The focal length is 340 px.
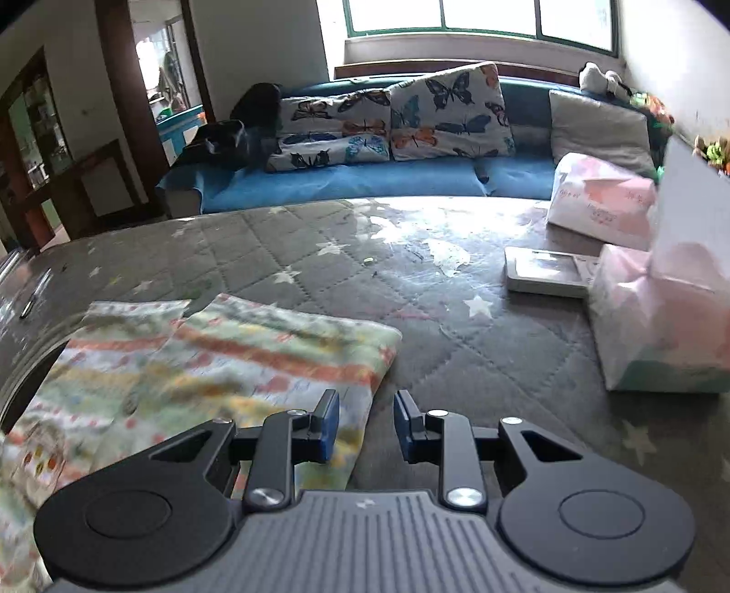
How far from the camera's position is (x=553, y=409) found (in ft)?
0.531

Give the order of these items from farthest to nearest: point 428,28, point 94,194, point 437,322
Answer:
point 94,194 → point 428,28 → point 437,322

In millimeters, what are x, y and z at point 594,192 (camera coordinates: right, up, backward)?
(220, 118, -254)

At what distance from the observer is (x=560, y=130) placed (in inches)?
51.70

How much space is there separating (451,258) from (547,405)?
14.8cm

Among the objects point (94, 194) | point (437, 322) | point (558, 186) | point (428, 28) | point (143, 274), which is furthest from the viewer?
point (94, 194)

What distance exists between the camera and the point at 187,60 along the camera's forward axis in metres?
2.832

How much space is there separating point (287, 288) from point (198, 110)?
12.214 ft

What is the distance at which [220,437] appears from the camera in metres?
0.077

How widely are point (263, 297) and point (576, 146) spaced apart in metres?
1.715

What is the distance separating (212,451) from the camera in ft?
0.229

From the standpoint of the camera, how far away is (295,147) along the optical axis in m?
1.488

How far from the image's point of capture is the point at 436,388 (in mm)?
185

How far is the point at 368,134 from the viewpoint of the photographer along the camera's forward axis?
147.0 cm

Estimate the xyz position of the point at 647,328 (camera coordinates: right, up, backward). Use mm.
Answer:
(144, -6, -128)

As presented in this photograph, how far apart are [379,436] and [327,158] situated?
1.501 meters

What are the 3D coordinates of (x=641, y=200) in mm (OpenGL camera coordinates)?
(259, 108, -225)

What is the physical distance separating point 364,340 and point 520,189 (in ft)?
3.852

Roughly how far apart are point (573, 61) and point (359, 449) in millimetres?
2773

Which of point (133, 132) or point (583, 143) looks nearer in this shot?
point (583, 143)

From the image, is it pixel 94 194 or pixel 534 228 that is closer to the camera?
pixel 534 228

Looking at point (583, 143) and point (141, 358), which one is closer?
point (141, 358)

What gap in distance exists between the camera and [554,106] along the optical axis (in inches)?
49.88
